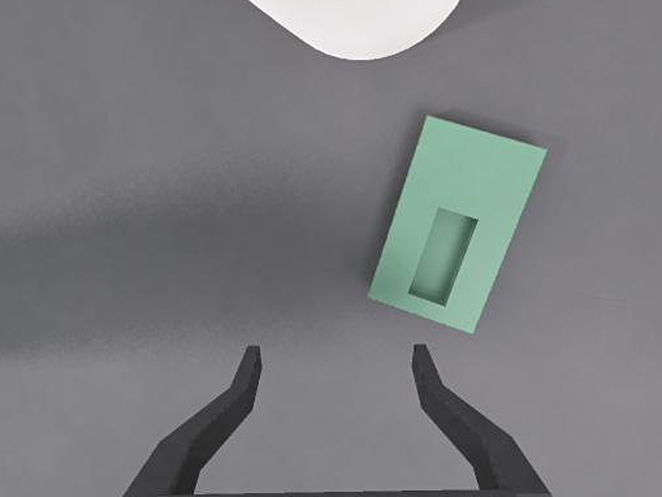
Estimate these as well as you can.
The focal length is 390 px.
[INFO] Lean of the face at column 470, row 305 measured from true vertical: 90°
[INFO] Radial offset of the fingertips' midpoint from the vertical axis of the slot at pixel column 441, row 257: 5 centimeters
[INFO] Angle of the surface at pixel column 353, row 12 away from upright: 3°
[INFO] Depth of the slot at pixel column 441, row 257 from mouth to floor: 1 centimeter
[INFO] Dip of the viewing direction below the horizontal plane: 72°
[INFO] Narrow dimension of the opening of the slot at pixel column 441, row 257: 2 centimeters
